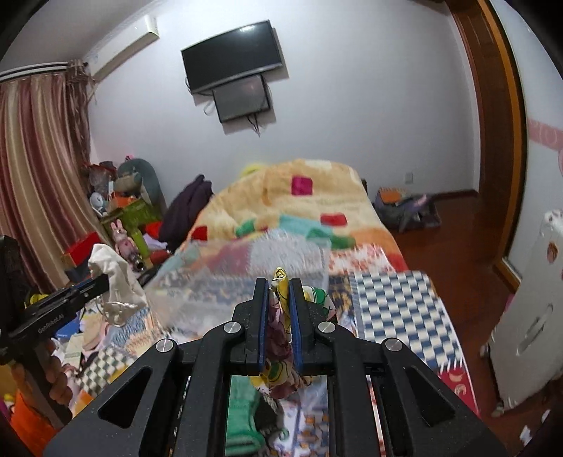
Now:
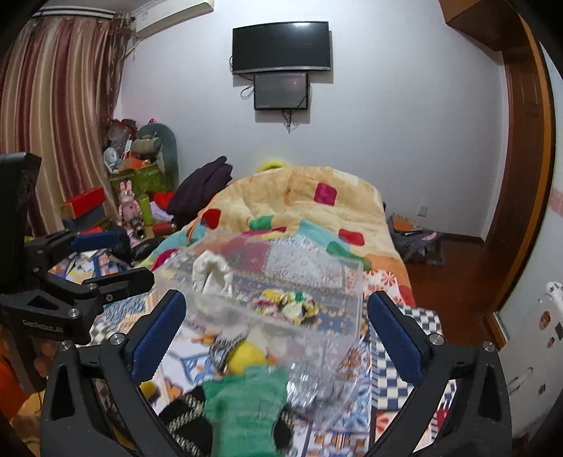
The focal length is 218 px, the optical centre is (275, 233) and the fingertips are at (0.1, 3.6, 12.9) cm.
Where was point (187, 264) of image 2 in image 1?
[178, 281]
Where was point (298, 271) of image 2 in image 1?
[279, 263]
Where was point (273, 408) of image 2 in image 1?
[248, 390]
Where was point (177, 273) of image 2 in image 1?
[169, 290]
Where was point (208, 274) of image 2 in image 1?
[198, 284]
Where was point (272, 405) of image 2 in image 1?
[247, 387]
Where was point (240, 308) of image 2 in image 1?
[226, 308]
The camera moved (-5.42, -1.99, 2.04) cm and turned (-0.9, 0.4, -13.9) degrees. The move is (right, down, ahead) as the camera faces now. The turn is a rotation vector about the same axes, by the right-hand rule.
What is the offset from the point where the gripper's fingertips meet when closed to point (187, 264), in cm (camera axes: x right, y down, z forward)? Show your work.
In image 1: (178, 281)
Lens distortion: too large to triangulate
Depth: about 30.7 cm
Right of the camera: about -13.2 cm
Down from the camera: about 4.8 cm
Offset = (right, down, depth) - fingertips = (-13.2, 4.8, 30.7) - (0.1, 3.6, 12.9) = (-13.3, 1.2, 17.8) cm
Between the fingers? no
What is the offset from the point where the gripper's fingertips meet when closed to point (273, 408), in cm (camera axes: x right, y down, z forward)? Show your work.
In image 1: (248, 390)
Lens distortion: too large to triangulate
Depth: about 13.7 cm
Right of the camera: about -0.2 cm
Down from the camera: about 14.5 cm
Offset = (right, down, depth) - fingertips = (-0.2, 14.5, 13.7) - (0.1, 3.6, 12.9) = (-0.3, 10.9, 0.8) cm
Between the fingers? no
